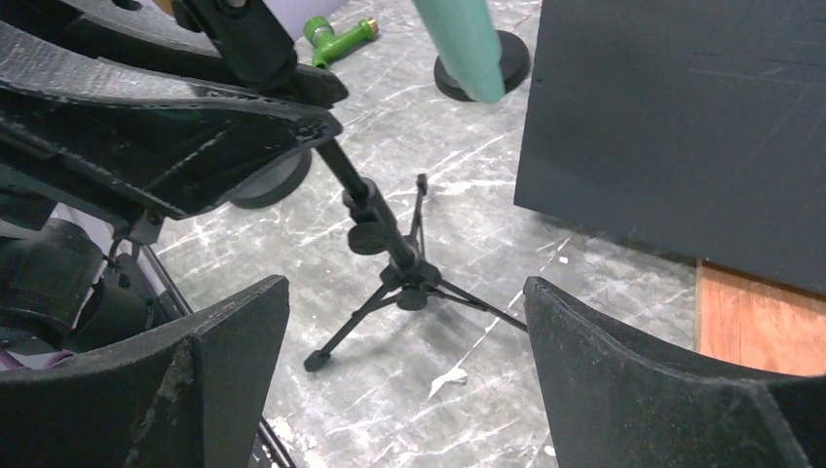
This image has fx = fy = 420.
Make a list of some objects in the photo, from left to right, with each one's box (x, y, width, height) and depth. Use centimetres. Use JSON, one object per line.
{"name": "black tripod stand", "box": [304, 140, 223, 231], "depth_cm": 29.0}
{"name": "green plastic pipe", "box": [304, 17, 75, 51], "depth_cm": 57.1}
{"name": "black round base", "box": [304, 350, 27, 22], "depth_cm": 33.5}
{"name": "black round base", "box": [433, 30, 99, 71], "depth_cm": 46.7}
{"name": "black panel", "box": [515, 0, 311, 292], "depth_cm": 25.1}
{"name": "wooden board", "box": [696, 262, 130, 113], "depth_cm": 27.6}

